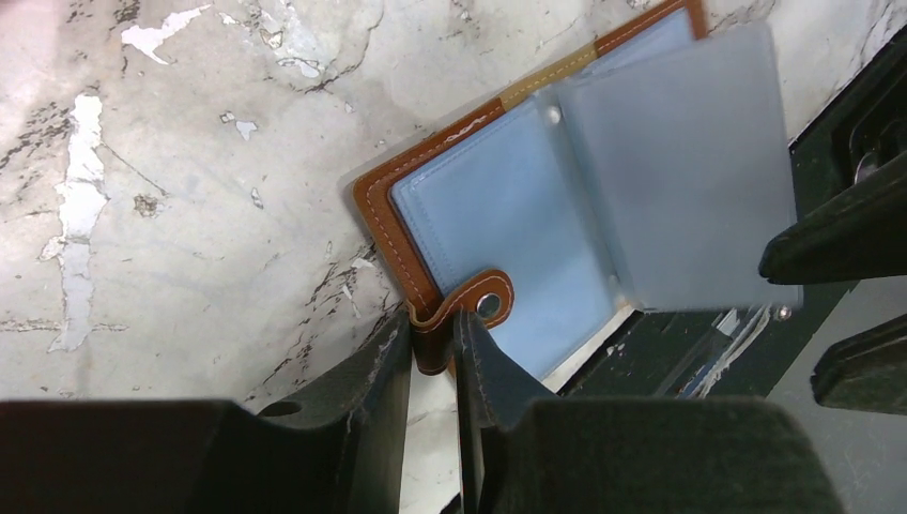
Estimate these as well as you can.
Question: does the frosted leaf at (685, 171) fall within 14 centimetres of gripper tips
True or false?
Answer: True.

